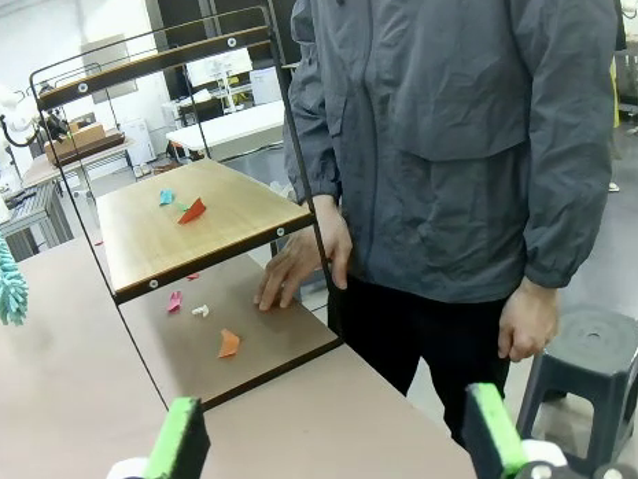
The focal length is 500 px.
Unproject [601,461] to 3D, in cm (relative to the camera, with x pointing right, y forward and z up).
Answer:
(69.7, 98.5, -53.6)

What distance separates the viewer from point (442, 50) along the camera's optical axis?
0.47m

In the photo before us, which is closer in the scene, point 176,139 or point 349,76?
point 349,76

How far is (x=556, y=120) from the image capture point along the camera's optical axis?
0.43 meters

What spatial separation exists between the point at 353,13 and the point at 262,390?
0.45 meters

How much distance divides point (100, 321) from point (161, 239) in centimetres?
29.2

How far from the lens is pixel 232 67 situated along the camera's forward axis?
17.444ft

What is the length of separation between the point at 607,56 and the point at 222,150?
1.65 m

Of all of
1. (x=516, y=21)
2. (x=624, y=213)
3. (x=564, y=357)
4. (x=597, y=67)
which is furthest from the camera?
(x=624, y=213)

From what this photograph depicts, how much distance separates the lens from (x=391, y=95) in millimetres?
545

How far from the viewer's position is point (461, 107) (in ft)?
1.60

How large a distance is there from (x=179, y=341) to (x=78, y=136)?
218.1 cm

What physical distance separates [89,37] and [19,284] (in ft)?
18.87

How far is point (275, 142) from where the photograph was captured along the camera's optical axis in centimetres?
196.5

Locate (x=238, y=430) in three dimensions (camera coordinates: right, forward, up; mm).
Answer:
(-79, 454, -186)

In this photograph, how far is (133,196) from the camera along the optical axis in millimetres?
694

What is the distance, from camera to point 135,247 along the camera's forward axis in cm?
50.4

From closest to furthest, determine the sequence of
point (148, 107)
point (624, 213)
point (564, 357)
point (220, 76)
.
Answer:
point (564, 357)
point (624, 213)
point (220, 76)
point (148, 107)

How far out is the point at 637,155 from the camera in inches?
119.64

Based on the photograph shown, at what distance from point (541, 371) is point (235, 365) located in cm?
83.6

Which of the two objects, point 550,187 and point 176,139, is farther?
point 176,139

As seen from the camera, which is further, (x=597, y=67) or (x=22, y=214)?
(x=22, y=214)

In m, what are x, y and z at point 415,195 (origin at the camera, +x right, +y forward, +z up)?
(0.114, 0.580, 0.053)
